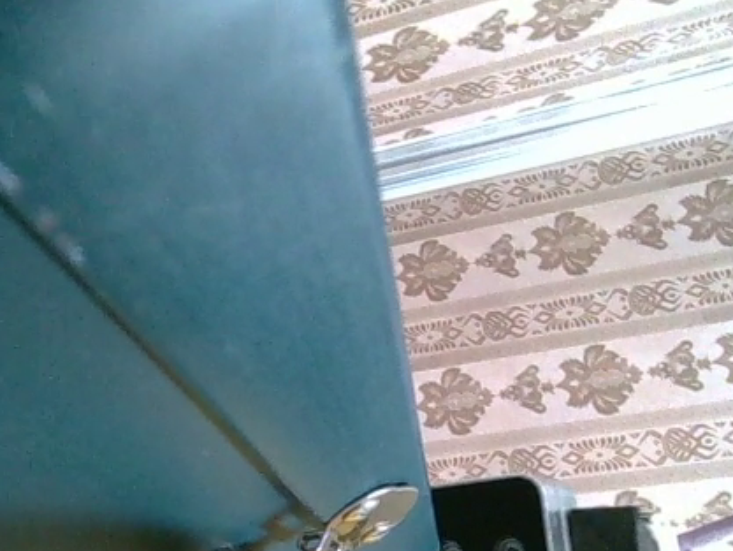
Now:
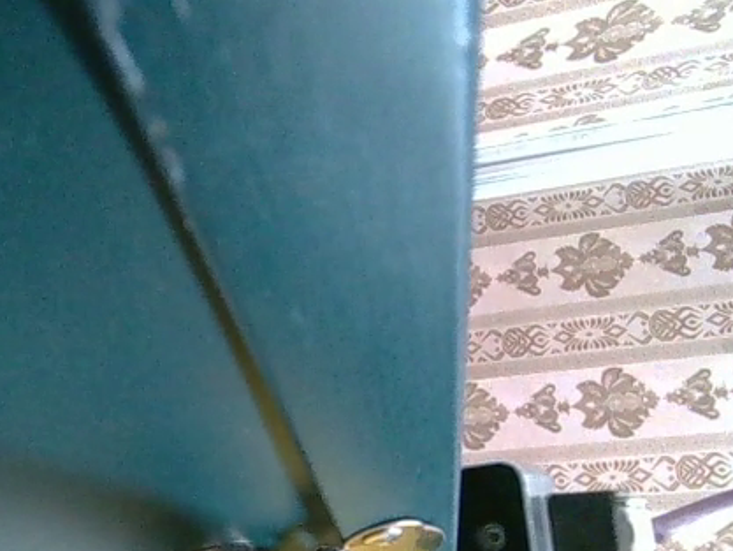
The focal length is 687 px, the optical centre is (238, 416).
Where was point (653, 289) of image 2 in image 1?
[630, 264]
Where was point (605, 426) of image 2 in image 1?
[590, 404]
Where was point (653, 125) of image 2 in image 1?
[621, 101]
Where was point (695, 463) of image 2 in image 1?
[681, 436]
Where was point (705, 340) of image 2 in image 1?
[685, 312]
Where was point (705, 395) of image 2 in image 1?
[688, 367]
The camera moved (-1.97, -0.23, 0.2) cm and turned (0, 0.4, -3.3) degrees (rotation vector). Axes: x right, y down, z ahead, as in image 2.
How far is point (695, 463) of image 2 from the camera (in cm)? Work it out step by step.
In image 1: (681, 436)
Lens distortion: small
Corrected for the turn = (681, 436) rotated by (0, -0.4, 3.3) degrees = (672, 461)
Parallax in x = 672 - 695 = -23 px
Pixels from centre = 672 - 238 = 434 px
Depth = (focal length · move right - pixels from centre · move ahead) / parallax = (687 · (-1.97) - 434 · 0.2) / (-23) = (-1353.39 - 86.8) / (-23) = -1440.19 / (-23) = 62.6 cm
